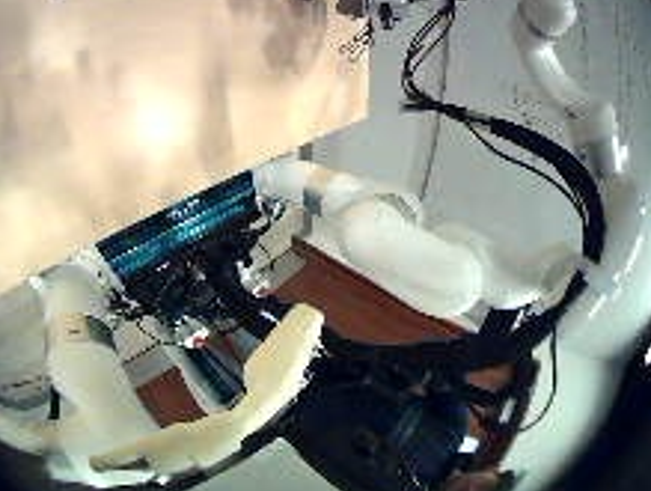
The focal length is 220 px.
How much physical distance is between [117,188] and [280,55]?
0.34 meters

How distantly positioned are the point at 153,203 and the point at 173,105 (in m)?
0.14

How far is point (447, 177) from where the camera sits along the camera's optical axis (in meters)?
1.03

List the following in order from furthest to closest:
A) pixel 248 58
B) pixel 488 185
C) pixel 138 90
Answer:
pixel 488 185 > pixel 248 58 > pixel 138 90

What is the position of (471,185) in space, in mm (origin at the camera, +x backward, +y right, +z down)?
(-984, 713, -235)

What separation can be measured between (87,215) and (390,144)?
48.07 inches

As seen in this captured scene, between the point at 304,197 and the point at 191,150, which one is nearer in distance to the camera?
the point at 191,150

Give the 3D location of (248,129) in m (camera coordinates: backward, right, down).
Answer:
(-0.320, -0.125, -0.187)

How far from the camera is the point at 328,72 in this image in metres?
0.41

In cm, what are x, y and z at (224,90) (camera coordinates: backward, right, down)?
(-24.8, -14.3, -21.7)

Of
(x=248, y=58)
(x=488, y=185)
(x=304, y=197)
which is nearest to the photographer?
(x=248, y=58)

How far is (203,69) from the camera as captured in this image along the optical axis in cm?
20.6

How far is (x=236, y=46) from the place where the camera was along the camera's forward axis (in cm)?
21.9

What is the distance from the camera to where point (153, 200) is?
0.25 metres

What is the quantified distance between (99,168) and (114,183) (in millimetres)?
28

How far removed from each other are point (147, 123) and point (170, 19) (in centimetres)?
13.9

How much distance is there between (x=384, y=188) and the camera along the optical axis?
14.00 inches

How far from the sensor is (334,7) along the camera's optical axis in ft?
1.02

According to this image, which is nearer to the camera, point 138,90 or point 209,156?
point 138,90

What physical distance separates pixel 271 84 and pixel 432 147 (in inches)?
36.44

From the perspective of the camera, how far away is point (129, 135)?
0.591 feet

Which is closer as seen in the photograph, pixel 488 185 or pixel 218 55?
pixel 218 55

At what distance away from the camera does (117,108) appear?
0.495 feet
